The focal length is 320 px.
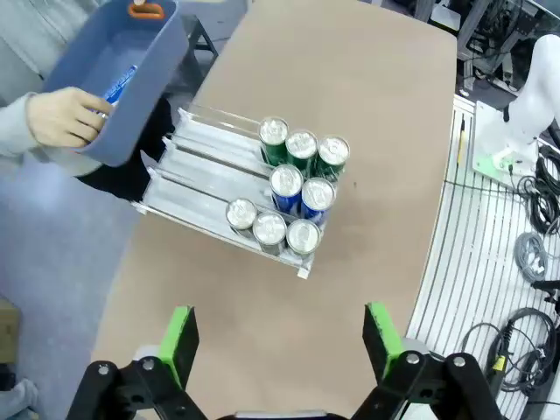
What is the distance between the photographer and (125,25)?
1.544 feet

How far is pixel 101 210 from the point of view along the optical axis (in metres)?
1.593

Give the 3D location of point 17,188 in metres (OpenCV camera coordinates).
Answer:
(-1.872, -0.169, 1.666)

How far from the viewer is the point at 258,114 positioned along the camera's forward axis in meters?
0.678

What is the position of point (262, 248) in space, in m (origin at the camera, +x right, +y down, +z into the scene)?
(-0.034, 0.064, 0.562)

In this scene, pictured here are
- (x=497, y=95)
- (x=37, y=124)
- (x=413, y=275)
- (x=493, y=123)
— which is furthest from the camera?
(x=497, y=95)

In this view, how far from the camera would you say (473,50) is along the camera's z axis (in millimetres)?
1554

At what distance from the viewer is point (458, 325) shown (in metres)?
0.670

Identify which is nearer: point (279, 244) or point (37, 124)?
point (37, 124)

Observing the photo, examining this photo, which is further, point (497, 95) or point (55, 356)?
point (497, 95)

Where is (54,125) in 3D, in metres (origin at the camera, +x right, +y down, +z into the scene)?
(-0.304, -0.116, 0.334)

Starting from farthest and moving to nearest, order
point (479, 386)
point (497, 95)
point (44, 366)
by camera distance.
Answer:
point (497, 95), point (44, 366), point (479, 386)

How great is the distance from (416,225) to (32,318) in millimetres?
2095

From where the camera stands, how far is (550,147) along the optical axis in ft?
2.512

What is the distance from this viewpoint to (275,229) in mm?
489

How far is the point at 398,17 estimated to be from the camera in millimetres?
748

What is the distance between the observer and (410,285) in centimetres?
57.8

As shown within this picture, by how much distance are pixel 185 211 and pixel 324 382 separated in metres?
0.440

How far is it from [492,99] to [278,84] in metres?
1.761

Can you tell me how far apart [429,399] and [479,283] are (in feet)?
2.547

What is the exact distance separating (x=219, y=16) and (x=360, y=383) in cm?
230.7

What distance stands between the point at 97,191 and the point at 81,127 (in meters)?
1.503
